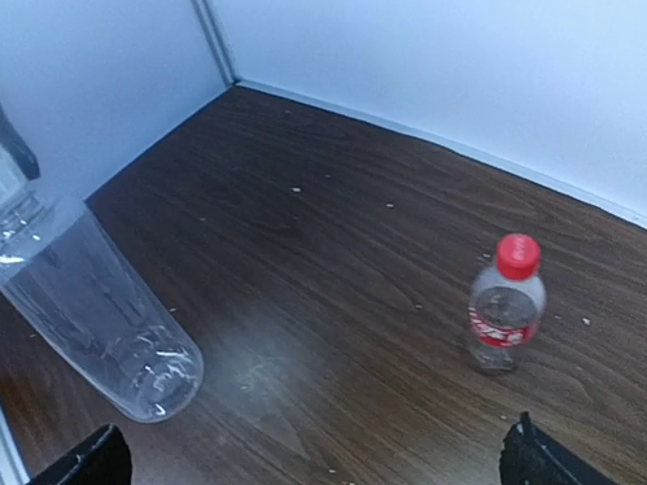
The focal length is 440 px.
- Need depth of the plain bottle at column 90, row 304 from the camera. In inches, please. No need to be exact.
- It's 8 inches away.
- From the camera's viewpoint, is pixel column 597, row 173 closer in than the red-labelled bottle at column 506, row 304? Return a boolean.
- False
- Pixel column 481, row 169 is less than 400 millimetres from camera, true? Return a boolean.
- False
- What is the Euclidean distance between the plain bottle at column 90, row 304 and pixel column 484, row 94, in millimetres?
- Around 516 millimetres, point to point.
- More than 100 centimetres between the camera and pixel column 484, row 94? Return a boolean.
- False
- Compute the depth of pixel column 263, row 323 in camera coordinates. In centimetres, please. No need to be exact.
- It's about 48 centimetres away.
